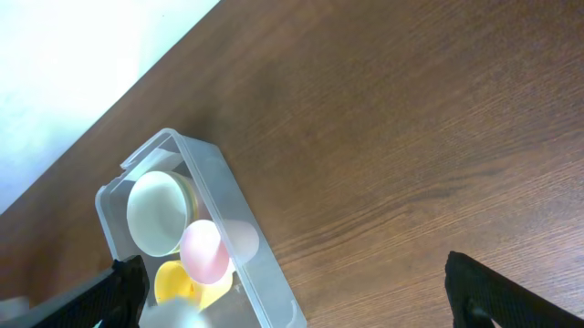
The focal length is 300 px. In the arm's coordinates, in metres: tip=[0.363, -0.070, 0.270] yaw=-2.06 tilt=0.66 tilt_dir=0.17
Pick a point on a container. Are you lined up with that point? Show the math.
Container: pixel (258, 304)
Spot straight below the gripper: (392, 210)
Gap right in the image ≈ -0.127 m
Gap up in the image ≈ -0.099 m
Image right, in the arm's axes = (cos(yaw), sin(yaw)) = (cos(-2.06), sin(-2.06)) = (-0.470, -0.883)
Image up, in the arm's axes = (-sin(yaw), cos(yaw)) = (0.883, -0.470)
Move = gap right × image right + gap up × image up = -0.127 × (-0.470, -0.883) + (-0.099) × (0.883, -0.470) = (-0.028, 0.159) m
Target = tip + move = (0.363, -0.070) + (-0.028, 0.159) = (0.335, 0.089) m
Distance to move = √((-0.028)² + 0.159²) = 0.161 m
Lined up (within 0.02 m)? 0.161 ≥ 0.02, so no
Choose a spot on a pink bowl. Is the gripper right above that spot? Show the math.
Pink bowl: pixel (203, 251)
Spot straight below the gripper: (392, 210)
Gap right in the image ≈ -0.201 m
Gap up in the image ≈ -0.049 m
Image right, in the arm's axes = (cos(yaw), sin(yaw)) = (cos(-2.06), sin(-2.06)) = (-0.470, -0.883)
Image up, in the arm's axes = (-sin(yaw), cos(yaw)) = (0.883, -0.470)
Move = gap right × image right + gap up × image up = -0.201 × (-0.470, -0.883) + (-0.049) × (0.883, -0.470) = (0.051, 0.201) m
Target = tip + move = (0.363, -0.070) + (0.051, 0.201) = (0.414, 0.131) m
Distance to move = √(0.051² + 0.201²) = 0.207 m
Lined up (within 0.02 m)? 0.207 ≥ 0.02, so no
